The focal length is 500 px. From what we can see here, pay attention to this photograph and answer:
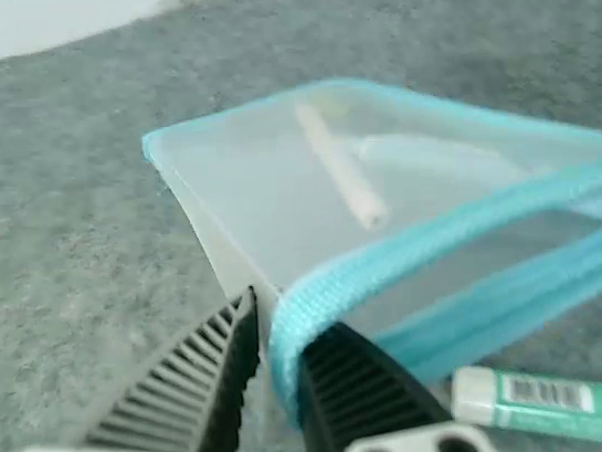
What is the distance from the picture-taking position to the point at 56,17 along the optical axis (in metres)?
0.35

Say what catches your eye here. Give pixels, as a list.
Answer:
- pouch (292, 192)
- pale stick (341, 167)

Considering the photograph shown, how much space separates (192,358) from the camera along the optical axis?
9.8cm

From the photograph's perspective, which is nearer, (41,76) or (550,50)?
(550,50)

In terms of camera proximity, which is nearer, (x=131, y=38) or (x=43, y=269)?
(x=43, y=269)

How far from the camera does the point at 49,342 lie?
0.22 metres

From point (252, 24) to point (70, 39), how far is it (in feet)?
0.44

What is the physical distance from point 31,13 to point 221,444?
1.173 feet

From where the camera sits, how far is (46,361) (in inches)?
8.55

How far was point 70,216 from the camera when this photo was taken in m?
0.26

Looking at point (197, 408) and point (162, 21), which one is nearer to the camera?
point (197, 408)

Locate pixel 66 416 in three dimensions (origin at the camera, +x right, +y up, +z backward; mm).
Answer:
(-93, -75, -202)

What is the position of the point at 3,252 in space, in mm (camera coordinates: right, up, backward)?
(-150, -13, -256)

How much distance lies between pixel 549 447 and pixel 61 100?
324 mm

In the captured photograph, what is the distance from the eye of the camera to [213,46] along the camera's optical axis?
0.34m

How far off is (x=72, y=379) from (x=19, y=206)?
0.372 feet

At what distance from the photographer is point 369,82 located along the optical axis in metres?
0.29

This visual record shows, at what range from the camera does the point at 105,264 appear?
0.795ft
